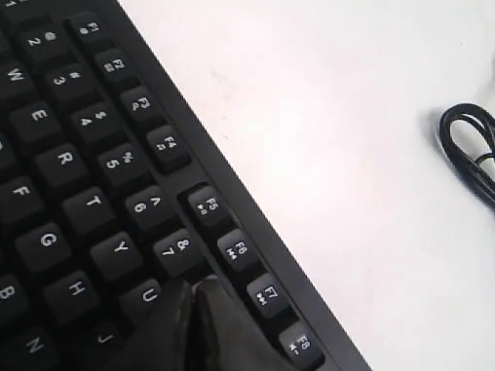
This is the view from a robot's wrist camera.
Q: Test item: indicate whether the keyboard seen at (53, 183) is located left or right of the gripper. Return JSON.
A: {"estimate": "left"}
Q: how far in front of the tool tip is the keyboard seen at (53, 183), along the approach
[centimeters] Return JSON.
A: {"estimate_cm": 5.6}
